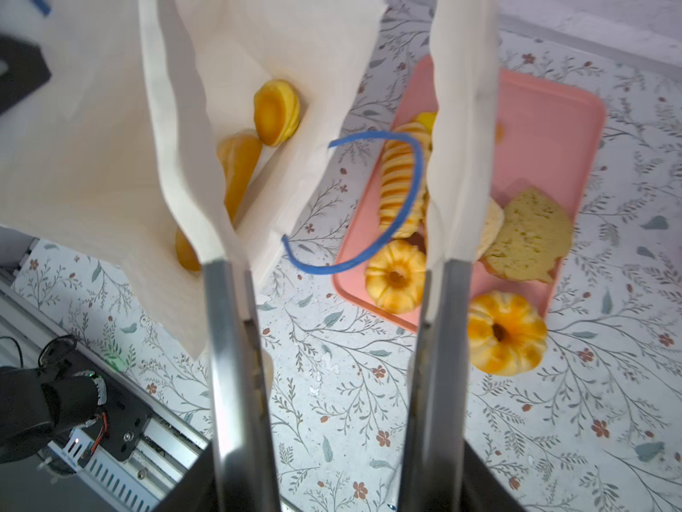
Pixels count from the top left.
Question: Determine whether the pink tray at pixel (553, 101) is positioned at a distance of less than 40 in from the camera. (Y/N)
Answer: Y.

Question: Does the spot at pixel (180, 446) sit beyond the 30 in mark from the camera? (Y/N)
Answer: N.

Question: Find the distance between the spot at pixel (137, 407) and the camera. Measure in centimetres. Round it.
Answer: Around 41 cm.

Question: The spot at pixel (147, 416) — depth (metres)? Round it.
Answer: The spot at pixel (147, 416) sits about 0.40 m away.

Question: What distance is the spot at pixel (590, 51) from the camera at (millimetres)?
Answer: It's roughly 420 mm from the lens.

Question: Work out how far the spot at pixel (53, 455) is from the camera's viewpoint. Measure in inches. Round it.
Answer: Roughly 16 in from the viewpoint.

